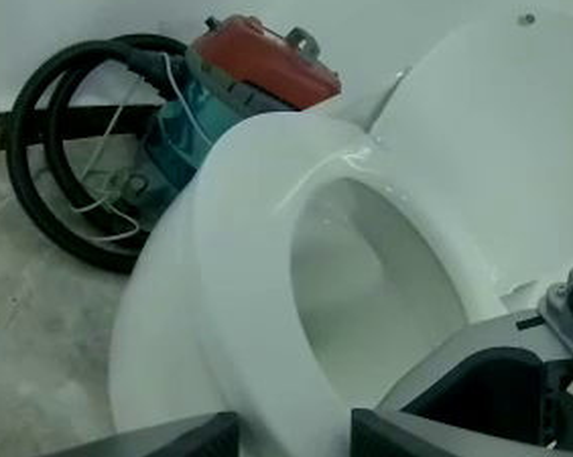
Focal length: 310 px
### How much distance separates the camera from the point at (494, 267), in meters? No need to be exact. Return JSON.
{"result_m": 0.38}

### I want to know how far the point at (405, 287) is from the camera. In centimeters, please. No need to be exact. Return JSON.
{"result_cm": 39}

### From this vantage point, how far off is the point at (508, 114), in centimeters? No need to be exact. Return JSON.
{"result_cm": 37}

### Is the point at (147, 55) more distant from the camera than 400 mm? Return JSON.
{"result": true}

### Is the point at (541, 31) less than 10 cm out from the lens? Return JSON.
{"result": false}

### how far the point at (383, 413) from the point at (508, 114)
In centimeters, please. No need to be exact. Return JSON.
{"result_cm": 45}

